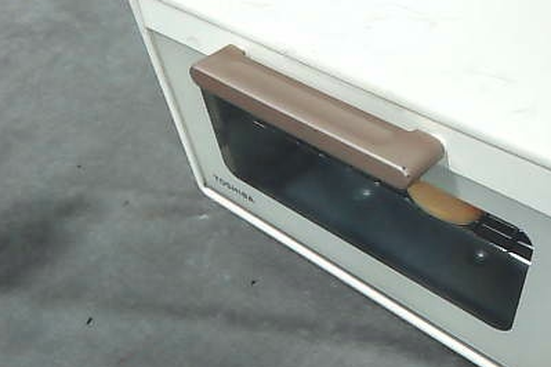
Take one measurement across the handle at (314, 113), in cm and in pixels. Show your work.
Physical size ≈ 2.5 cm
Opposite edges: (302, 139), (325, 94)
Apparent size = √((325 − 302)² + (139 − 94)²) = 51 px
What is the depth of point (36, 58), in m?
0.69
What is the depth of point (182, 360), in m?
0.44
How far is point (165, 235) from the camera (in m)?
0.51
